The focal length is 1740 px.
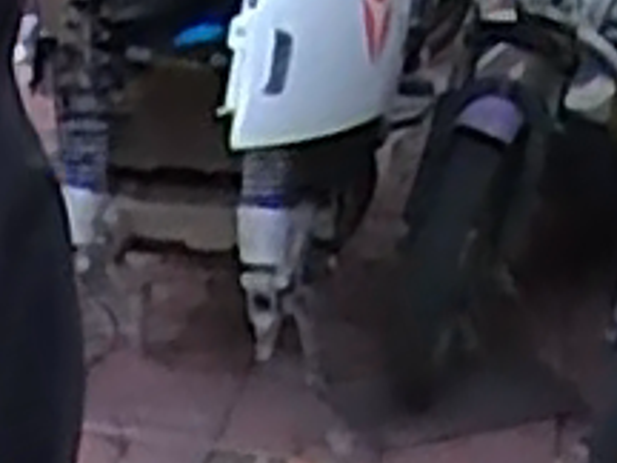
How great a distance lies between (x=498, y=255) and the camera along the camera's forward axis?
2008 millimetres

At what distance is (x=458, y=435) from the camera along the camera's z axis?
1982mm

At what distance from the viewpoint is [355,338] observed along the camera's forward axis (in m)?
2.06

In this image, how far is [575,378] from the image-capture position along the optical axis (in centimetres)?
215.0

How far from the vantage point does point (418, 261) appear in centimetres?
203.6

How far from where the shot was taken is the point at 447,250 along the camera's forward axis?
2028 millimetres

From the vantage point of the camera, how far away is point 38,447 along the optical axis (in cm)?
32.5

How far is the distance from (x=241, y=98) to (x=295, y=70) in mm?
61

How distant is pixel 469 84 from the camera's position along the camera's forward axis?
205.9cm

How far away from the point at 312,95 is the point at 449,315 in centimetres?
53.2

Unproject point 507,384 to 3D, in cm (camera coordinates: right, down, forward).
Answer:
(22.6, 17.5, 200.0)

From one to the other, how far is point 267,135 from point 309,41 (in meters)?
0.11

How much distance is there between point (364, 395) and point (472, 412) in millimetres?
128

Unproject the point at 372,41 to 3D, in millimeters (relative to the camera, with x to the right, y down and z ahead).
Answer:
(60, -179, 1646)

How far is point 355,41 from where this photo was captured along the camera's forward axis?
1.62 metres

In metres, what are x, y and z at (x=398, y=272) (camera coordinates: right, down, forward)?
(0.105, 0.049, 2.051)
